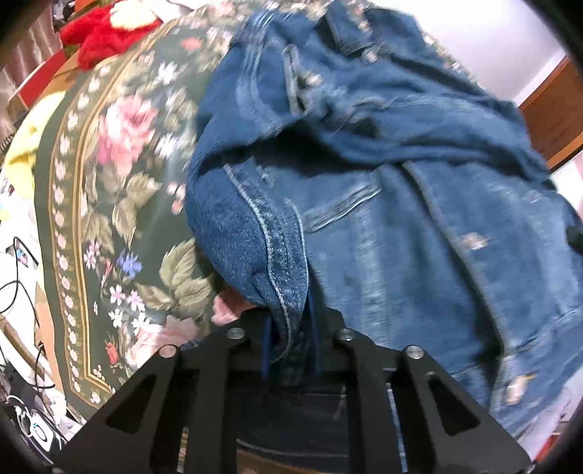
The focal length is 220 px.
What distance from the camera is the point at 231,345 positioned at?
0.225 feet

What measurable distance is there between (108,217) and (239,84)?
0.422 ft

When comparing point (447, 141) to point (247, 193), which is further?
point (447, 141)

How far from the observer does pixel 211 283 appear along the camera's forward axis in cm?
12.7

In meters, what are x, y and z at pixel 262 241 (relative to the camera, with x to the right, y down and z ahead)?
(-0.012, 0.003, 0.089)

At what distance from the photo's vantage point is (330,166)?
159 mm

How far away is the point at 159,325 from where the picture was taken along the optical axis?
0.113 m

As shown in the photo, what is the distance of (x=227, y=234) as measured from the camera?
0.303ft

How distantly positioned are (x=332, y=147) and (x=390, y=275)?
3.83 inches

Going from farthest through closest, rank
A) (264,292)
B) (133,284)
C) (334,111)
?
(334,111) → (133,284) → (264,292)

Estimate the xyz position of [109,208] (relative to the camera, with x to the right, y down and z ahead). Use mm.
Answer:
(-126, -18, 116)

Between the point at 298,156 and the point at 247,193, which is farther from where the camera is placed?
the point at 298,156

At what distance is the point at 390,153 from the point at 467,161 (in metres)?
0.096

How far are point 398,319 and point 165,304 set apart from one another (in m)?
0.144

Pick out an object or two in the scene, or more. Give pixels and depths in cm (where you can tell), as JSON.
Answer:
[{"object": "blue denim jacket", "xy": [364, 175], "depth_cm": 15.8}, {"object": "wooden door", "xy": [557, 109]}, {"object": "dark green floral bedspread", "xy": [120, 175], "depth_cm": 11.7}, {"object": "yellow cloth", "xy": [25, 146]}]

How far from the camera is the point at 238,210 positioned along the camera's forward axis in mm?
93

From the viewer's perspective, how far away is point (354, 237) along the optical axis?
0.140 meters

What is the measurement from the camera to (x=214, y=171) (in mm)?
102
